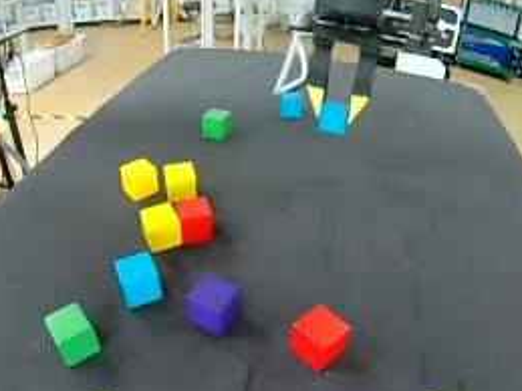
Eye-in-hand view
Question: Which way, left or right, should the green cube at pixel [73, 333] be dragged across the image to reach the small purple cube at pixel [216, 301]?
Answer: right

Question: Toward the red cube at pixel [319, 337]: must the blue cube at pixel [136, 271] shift left or right in the frame?
Answer: right

Question: Looking at the picture, is the red cube at pixel [319, 337] down or up from the blue cube at pixel [136, 271]? Just say which.
Answer: down

Question: So the gripper opens to 90 mm. Is the small purple cube at pixel [216, 301] too wide for it? Write 1 for yes and 0 for no.
Answer: 0

